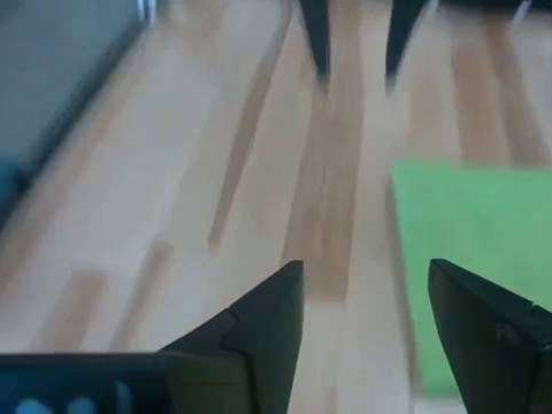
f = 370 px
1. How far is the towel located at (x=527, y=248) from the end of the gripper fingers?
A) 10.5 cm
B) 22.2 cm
B
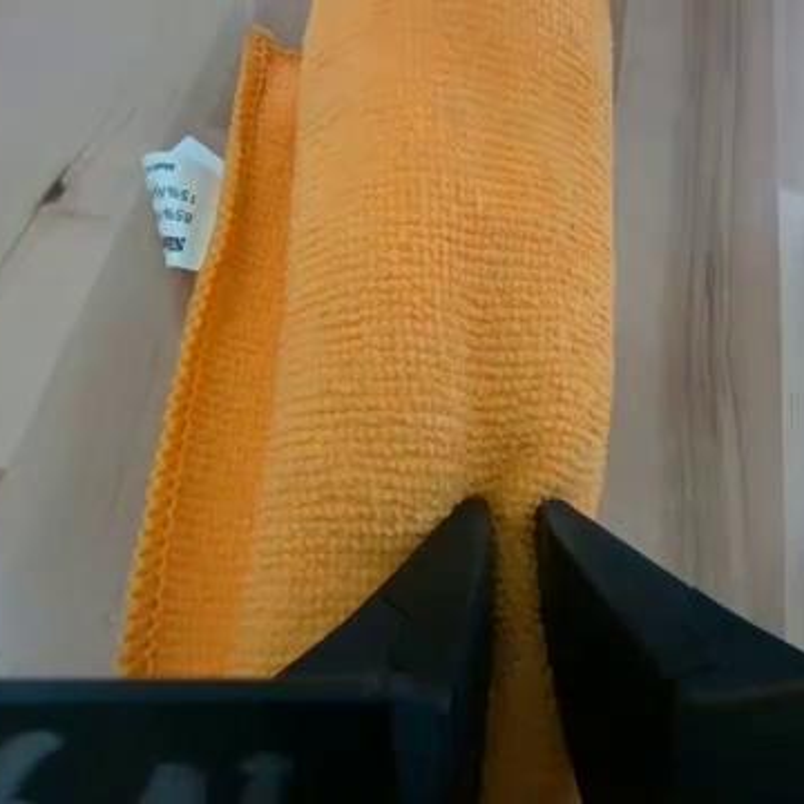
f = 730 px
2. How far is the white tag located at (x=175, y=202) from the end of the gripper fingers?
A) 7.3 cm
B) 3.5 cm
A
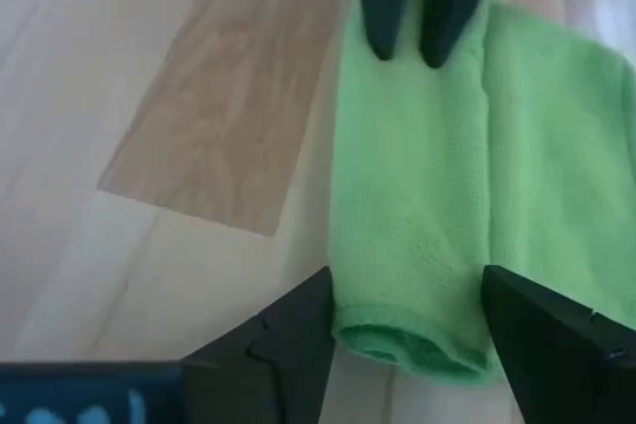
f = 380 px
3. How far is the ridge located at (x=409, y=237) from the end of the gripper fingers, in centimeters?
1.3 cm.
